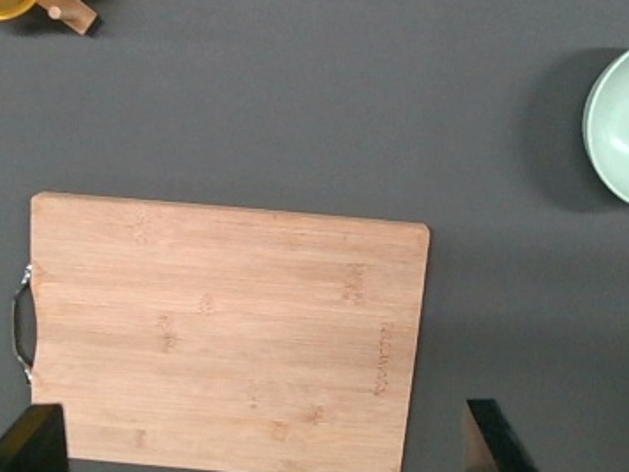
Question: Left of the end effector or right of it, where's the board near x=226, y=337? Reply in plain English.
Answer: Relative to the end effector, the board near x=226, y=337 falls on the left.

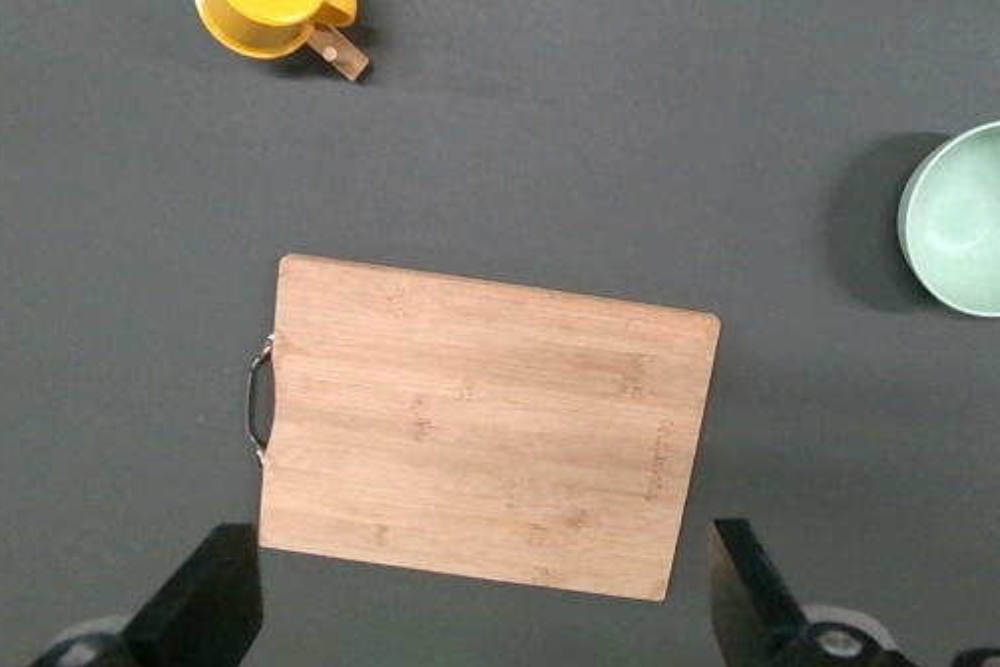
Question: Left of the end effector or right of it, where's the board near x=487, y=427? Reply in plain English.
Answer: Relative to the end effector, the board near x=487, y=427 falls on the left.

